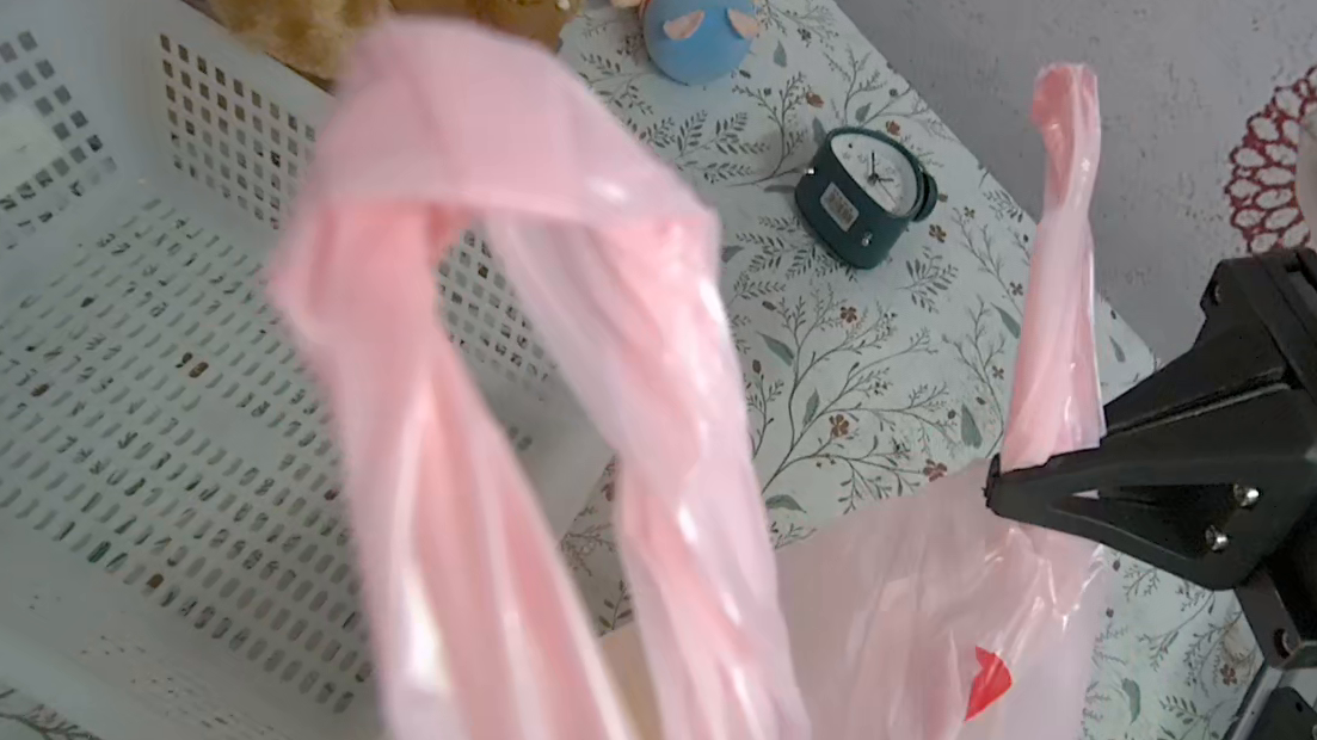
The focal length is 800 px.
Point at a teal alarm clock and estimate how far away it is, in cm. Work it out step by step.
Location: (865, 187)
Opposite edges: (816, 236), (906, 146)
Span in the image = √((906 - 816)² + (236 - 146)²) = 127 px
Actual span ≈ 9.5 cm
Distance from the camera = focal length · actual span / span in the image = 800 · 9.5 / 127 = 59.8 cm
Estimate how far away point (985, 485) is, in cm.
25.2
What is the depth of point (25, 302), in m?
0.412
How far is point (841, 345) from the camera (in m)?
0.572
